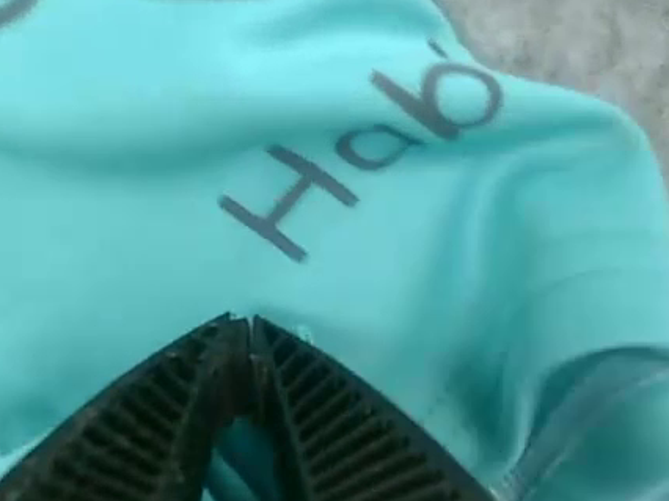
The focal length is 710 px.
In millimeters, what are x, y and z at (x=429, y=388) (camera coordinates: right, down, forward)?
(19, 28, 146)

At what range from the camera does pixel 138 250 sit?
0.444ft

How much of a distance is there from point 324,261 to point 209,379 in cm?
3.6

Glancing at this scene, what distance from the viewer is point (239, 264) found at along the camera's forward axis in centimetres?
13.8

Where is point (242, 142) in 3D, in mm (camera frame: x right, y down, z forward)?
(-17, -20, 133)

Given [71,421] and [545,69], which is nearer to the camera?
[71,421]

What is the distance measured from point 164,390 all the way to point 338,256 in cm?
4.5

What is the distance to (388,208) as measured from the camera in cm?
14.0

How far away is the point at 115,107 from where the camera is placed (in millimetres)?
127

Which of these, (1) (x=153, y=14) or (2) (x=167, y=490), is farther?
(1) (x=153, y=14)

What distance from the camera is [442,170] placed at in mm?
140

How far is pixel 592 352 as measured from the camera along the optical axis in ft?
0.432

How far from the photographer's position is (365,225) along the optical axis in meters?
0.140

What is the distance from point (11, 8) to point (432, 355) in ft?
0.338

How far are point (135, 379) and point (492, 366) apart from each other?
0.232 ft

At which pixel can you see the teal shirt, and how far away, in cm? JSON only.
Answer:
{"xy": [110, 112], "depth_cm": 12.7}

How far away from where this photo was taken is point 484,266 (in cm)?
14.2
